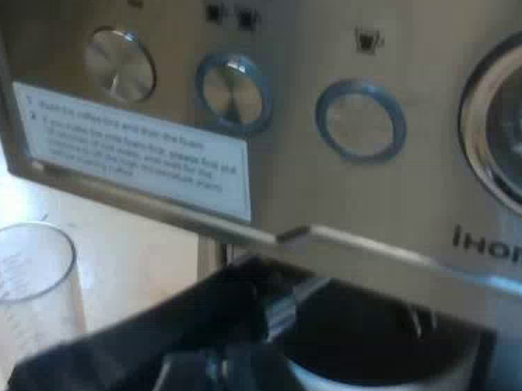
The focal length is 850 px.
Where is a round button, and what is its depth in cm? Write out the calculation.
Position in the image: (116, 58)
Edge pixels: (92, 36), (151, 95)
Apparent size = √((151 - 92)² + (95 - 36)²) = 83 px
Real size ≈ 1.9 cm
Depth = focal length · real size / apparent size = 850 · 1.9 / 83 = 19.5 cm
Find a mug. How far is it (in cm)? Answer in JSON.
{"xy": [388, 377], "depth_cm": 28.3}
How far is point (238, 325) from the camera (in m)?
0.246
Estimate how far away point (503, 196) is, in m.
0.176
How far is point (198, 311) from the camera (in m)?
0.244
